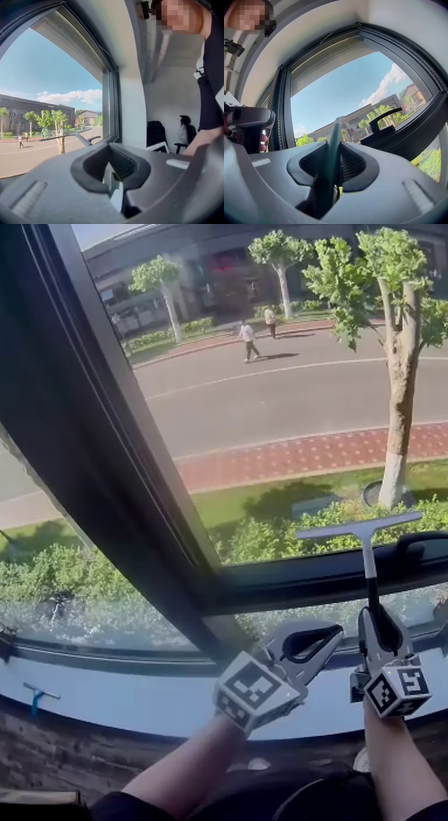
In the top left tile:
Identify the one closer to the camera: point (128, 166) or point (126, 105). Answer in a sentence. In the comparison between point (128, 166) and point (126, 105), the closer to the camera is point (128, 166).
Check which of point (162, 82) and point (130, 138) is farther from the camera. Answer in a sentence. Between point (162, 82) and point (130, 138), the object deeper in the scene is point (162, 82).
How far is point (128, 166) to point (117, 140)? Tell me briefly. Straight-line distance, point (128, 166) to point (117, 140): 564 mm.
Report the depth value at point (143, 69). Answer in a sentence. In camera coordinates, point (143, 69) has a depth of 1073 mm.
How far is point (117, 140) from where the picture was taken? Answer in a sentence. Point (117, 140) sits 591 mm from the camera.
Along the viewing direction, how far away is point (137, 111)? Answer in a sentence. The estimated depth of point (137, 111) from the camera is 661 mm.
